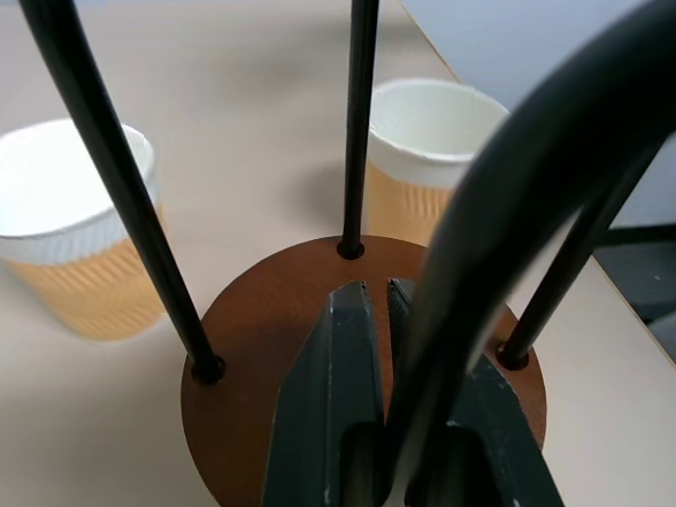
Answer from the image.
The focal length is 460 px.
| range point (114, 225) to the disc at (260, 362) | 88 mm |
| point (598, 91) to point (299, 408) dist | 51 mm |
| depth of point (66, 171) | 211 mm |
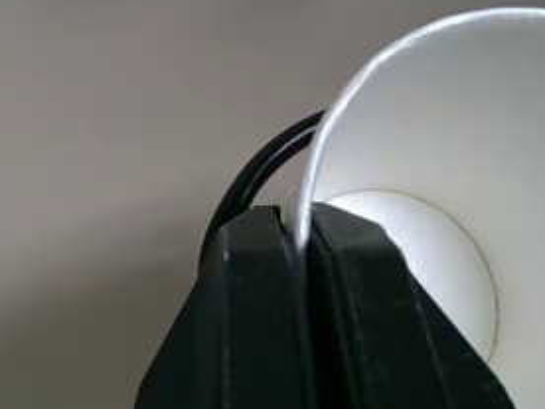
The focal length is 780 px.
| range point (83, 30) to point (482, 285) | 260 mm |
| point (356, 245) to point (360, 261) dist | 3 mm |
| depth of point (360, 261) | 75 mm |
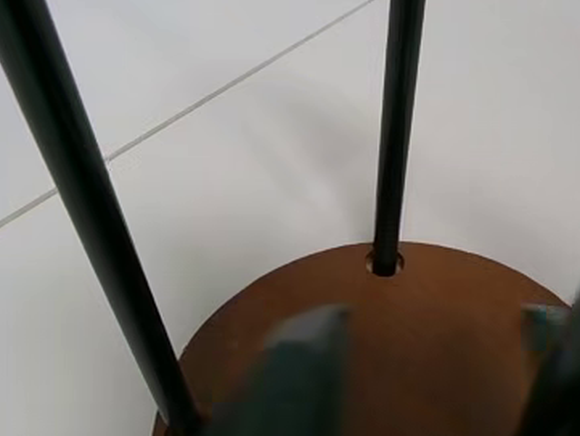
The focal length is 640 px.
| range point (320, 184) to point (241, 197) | 26 mm |
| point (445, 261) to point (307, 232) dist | 48 mm |
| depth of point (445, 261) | 163 mm |
